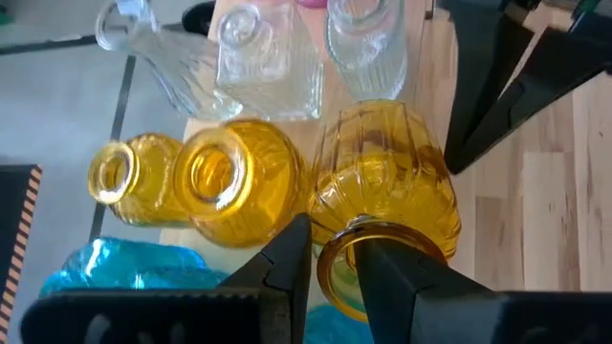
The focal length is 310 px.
**Question:** Tell me: the spot at (15,311) or the spot at (279,150), which is nearer the camera?
**Answer:** spot at (279,150)

**Question:** How far is the spot at (72,134) beyond the spot at (316,53) as seen from the camera? Use m. Leave out the unit.
**Answer:** 1.605

**Question:** Find the distance between the spot at (513,284) and the camera. Use m. Leave out the unit.
**Answer:** 0.302

**Question:** How far does the spot at (381,76) lie from the point of view of this shot? Use m. Leave out the unit.
**Answer:** 0.192

**Question:** Give the 3D distance separating the spot at (372,85) and the spot at (15,311). Use m. Leave out the unit.
**Answer:** 2.374

**Question:** Please report the distance between the lens and the spot at (372,85). Use m. Leave out the unit.
**Answer:** 0.194

**Question:** How far would I have to move to get from the spot at (72,134) to the spot at (316,53) in a straight line? Use m. Leave out the unit.
**Answer:** 2.143

**Question:** How far apart are the spot at (381,76) and the spot at (513,284) in real space, point to point? Use m. Leave out the unit.
**Answer:** 0.255

